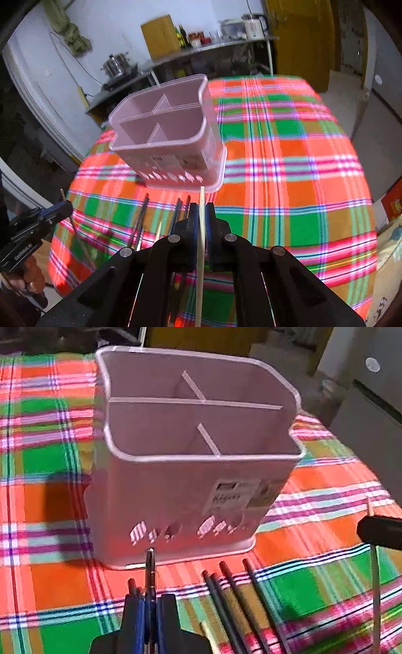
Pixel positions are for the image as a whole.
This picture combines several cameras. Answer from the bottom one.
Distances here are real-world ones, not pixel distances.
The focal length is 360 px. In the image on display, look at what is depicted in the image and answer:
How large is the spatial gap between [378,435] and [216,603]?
1139mm

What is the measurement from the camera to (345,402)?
1240 millimetres

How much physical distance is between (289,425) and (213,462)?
0.294ft

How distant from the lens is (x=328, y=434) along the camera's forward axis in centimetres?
52.7

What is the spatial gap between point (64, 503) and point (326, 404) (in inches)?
104.08

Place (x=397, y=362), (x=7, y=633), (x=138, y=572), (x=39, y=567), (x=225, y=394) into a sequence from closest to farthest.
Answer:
1. (x=7, y=633)
2. (x=39, y=567)
3. (x=138, y=572)
4. (x=225, y=394)
5. (x=397, y=362)

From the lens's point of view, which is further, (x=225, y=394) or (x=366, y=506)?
(x=366, y=506)

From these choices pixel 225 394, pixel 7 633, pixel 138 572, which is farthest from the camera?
pixel 225 394

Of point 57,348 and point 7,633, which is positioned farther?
point 57,348

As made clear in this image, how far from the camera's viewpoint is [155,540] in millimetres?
266

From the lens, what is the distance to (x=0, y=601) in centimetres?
21.2

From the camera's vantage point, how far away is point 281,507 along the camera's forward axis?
1.232 feet

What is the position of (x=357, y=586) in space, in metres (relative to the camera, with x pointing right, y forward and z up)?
(0.160, 0.323, -0.092)

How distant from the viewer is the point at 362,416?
1.196 meters

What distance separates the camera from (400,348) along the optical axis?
100.9cm

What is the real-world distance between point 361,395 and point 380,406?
0.083 metres

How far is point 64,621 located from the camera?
0.221 meters

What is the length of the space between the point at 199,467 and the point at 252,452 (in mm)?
87

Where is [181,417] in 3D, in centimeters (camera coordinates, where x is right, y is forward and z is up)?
(-1.3, 24.7, 5.2)

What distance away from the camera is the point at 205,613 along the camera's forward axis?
26.1 cm

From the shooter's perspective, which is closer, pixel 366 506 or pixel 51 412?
pixel 51 412

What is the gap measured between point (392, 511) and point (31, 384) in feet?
1.731

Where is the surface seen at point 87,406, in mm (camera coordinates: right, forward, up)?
(-132, 397, 101)
